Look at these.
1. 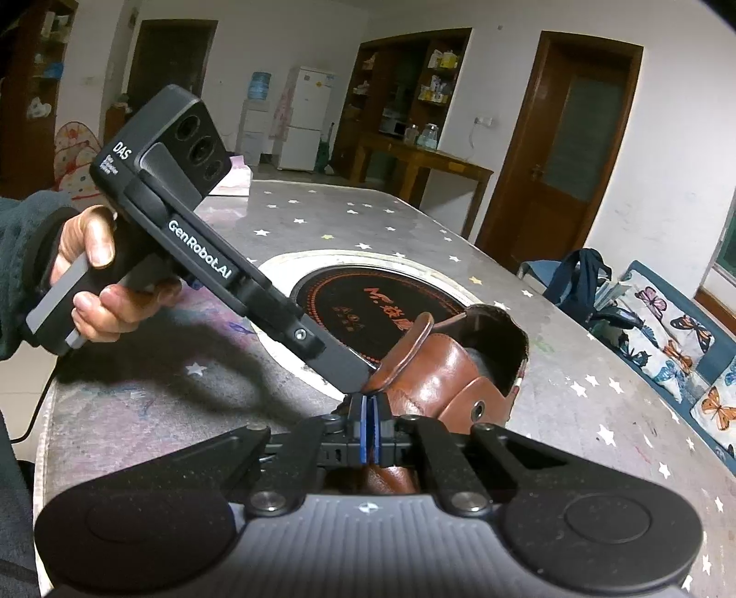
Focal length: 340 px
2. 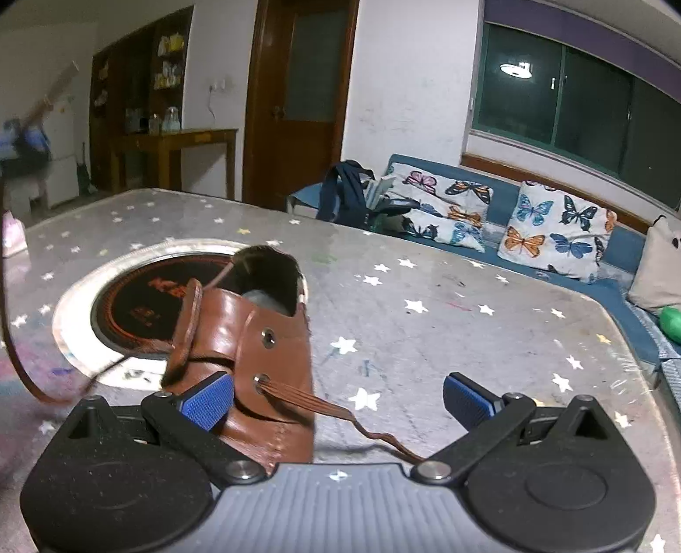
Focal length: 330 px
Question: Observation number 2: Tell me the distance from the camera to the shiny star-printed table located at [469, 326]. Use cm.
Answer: roughly 35.2 cm

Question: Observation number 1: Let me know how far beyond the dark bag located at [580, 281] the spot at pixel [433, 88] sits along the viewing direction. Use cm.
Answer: roughly 181.0 cm

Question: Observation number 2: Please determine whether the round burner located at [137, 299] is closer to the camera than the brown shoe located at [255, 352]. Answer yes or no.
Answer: no

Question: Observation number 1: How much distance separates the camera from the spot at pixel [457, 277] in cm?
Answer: roughly 52.3 cm

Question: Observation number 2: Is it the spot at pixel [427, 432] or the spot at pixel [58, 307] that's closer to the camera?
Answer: the spot at pixel [427, 432]

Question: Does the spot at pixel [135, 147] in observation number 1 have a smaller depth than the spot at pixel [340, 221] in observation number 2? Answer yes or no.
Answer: yes

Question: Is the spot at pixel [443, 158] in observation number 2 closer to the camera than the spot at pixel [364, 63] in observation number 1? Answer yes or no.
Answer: yes

